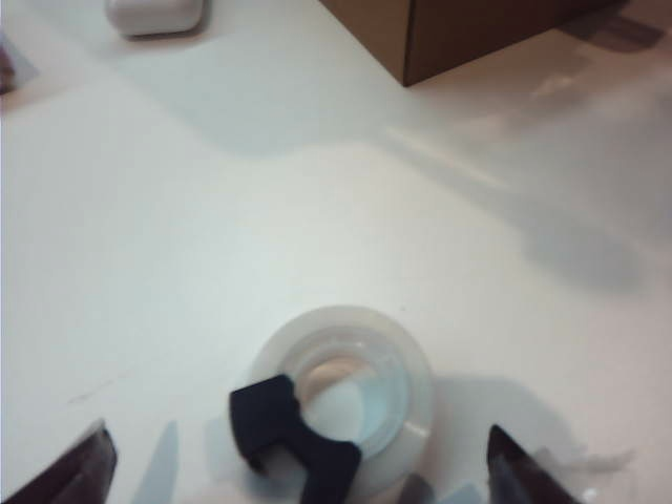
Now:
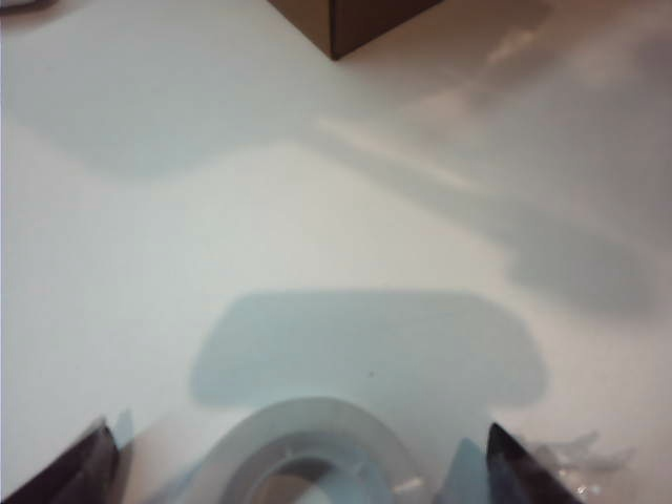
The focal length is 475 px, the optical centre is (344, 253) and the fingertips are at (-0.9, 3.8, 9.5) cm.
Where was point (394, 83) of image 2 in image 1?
[451, 107]
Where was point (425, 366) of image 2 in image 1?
[449, 311]
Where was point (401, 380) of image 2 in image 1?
[429, 317]
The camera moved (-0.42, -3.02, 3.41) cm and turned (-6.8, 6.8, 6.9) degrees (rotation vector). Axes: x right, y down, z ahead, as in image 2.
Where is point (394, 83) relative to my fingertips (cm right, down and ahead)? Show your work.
In image 1: (451, 107)
Lens distortion: small
With the camera's turn undone = (451, 107) rotated by (6.8, -6.8, -6.9) degrees = (375, 37)
Parallax in y = 37 - 83 = -46 px
Pixels from centre = 37 - 253 = -216 px
Depth = (focal length × move down - pixels from centre × move ahead) / parallax = (475 × (-3.02) - (-216) × 3.41) / (-46) = (-1434.5 - (-736.56)) / (-46) = -697.94 / (-46) = 15.2 cm
Right of the camera = (x - centre x) × depth / focal length = (394 - 344) × 15.2 / 475 = 1.6 cm
Down from the camera = (y - centre y) × depth / focal length = (83 - 253) × 15.2 / 475 = -5.4 cm
From the fingertips = (right, down, depth) - fingertips = (1.6, -5.4, 15.2) - (-0.9, 3.8, 9.5) = (2.5, -9.2, 5.7) cm
Is that point where the fingertips would close? no
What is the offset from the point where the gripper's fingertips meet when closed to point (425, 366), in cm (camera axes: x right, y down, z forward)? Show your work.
In image 1: (449, 311)
Lens distortion: small
With the camera's turn undone = (449, 311) rotated by (6.8, -6.8, -6.9) degrees = (393, 245)
Parallax in y = 245 - 366 = -121 px
Pixels from centre = 245 - 253 = -8 px
Depth = (focal length × move down - pixels from centre × move ahead) / parallax = (475 × (-3.02) - (-8) × 3.41) / (-121) = (-1434.5 - (-27.28)) / (-121) = -1407.22 / (-121) = 11.6 cm
Right of the camera = (x - centre x) × depth / focal length = (425 - 344) × 11.6 / 475 = 2.0 cm
Down from the camera = (y - centre y) × depth / focal length = (366 - 253) × 11.6 / 475 = 2.8 cm
From the fingertips = (right, down, depth) - fingertips = (2.0, 2.8, 11.6) - (-0.9, 3.8, 9.5) = (2.9, -1.0, 2.1) cm
Is that point where the fingertips would close? no
